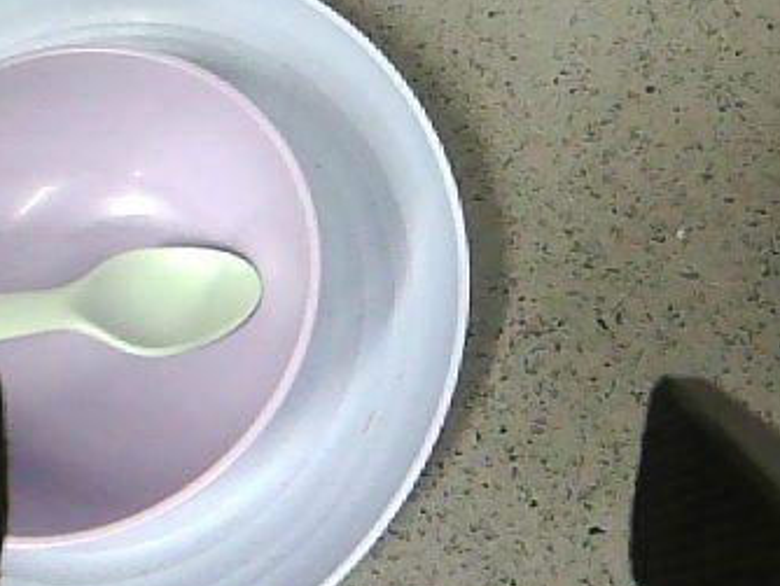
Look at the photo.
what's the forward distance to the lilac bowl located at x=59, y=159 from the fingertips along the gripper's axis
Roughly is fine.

9in.

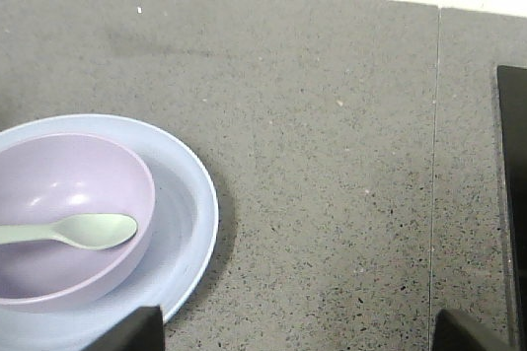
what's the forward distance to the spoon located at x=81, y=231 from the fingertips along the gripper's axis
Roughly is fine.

9in.

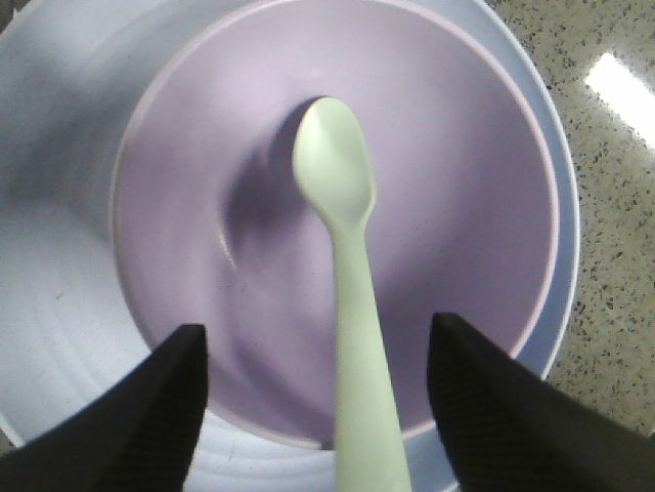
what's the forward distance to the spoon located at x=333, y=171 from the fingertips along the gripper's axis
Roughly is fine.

3in.

